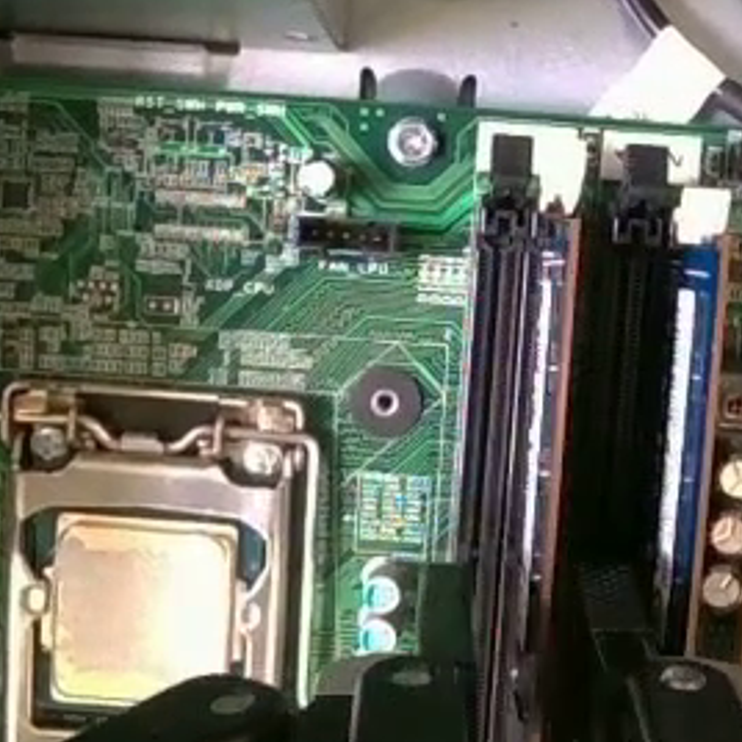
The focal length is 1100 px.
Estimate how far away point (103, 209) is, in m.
0.181
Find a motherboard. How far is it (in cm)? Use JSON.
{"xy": [1, 405], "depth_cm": 18.3}
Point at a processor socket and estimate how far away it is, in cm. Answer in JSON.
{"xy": [167, 502], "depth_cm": 18.1}
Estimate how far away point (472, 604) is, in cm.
15.6
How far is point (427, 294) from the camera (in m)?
0.182
